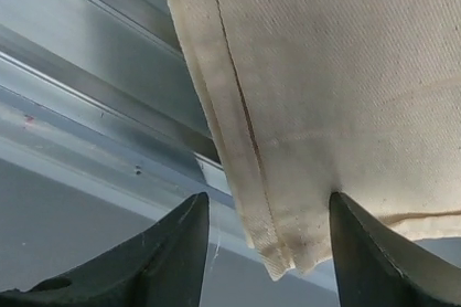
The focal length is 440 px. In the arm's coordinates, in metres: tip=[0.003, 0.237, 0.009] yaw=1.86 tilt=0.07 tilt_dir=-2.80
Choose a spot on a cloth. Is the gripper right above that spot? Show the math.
Cloth: pixel (399, 42)
Where the gripper would land: (268, 203)
Offset right in the image ≈ 0.031 m
Offset up in the image ≈ 0.064 m
Image right, in the arm's axes = (cos(yaw), sin(yaw)) = (cos(1.86), sin(1.86)) = (-0.285, 0.958)
Image up, in the arm's axes = (-sin(yaw), cos(yaw)) = (-0.958, -0.285)
Move = offset right × image right + offset up × image up = 0.031 × (-0.285, 0.958) + 0.064 × (-0.958, -0.285) = (-0.070, 0.011) m
Target = tip + move = (0.003, 0.237) + (-0.070, 0.011) = (-0.067, 0.248) m
Distance to move = √((-0.070)² + 0.011²) = 0.071 m
Lined up (within 0.02 m)? 0.071 ≥ 0.02, so no
